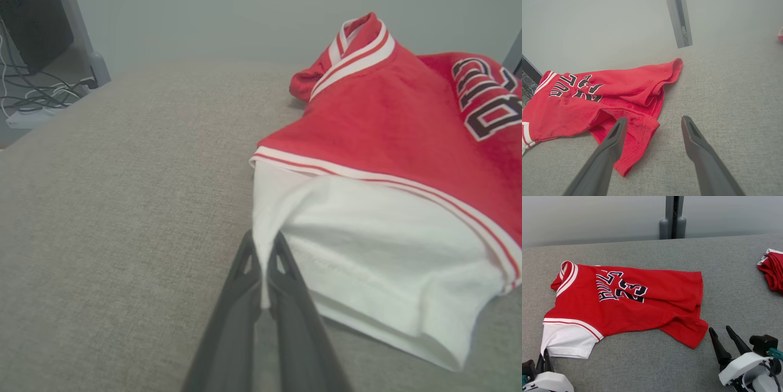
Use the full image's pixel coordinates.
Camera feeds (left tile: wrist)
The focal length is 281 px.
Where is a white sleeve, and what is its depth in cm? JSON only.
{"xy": [378, 256], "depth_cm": 12.1}
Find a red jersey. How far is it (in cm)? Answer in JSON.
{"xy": [418, 130], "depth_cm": 17.1}
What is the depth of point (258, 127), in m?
0.227
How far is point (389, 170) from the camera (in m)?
0.159
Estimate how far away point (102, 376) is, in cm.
11.5
